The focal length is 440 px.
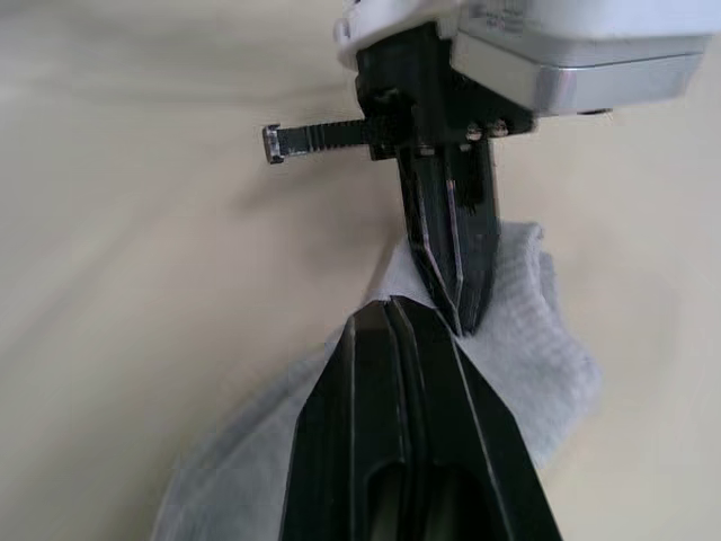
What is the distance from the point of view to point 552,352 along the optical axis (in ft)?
0.496

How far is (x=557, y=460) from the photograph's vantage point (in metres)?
0.138

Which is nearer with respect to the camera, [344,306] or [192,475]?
[192,475]

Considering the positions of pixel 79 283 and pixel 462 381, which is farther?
pixel 79 283

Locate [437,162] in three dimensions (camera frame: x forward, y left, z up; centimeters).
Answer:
(15.2, -2.6, 3.7)

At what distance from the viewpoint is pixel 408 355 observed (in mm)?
70

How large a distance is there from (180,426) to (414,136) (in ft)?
0.389

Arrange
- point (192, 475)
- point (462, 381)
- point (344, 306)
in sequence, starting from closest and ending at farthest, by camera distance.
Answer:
point (462, 381)
point (192, 475)
point (344, 306)

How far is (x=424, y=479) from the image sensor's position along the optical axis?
0.057 meters

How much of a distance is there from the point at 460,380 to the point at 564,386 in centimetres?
9.7

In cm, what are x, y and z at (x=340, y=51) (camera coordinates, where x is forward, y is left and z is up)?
(14.6, 0.7, 7.3)

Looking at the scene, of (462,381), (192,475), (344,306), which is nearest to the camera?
(462,381)

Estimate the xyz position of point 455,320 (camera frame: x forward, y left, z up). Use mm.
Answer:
(161, -34, -19)

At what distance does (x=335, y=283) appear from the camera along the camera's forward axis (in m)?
0.169

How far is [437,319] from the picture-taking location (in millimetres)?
78

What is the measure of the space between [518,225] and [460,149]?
1.86 inches

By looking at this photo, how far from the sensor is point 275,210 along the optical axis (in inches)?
7.28

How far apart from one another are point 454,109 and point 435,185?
0.096 ft

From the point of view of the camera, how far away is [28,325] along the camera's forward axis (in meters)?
0.140

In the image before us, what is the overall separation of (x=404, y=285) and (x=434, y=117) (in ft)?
0.200

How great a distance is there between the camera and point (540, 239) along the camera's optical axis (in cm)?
17.7

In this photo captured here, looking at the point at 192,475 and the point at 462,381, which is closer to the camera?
the point at 462,381

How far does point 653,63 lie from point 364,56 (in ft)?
0.279
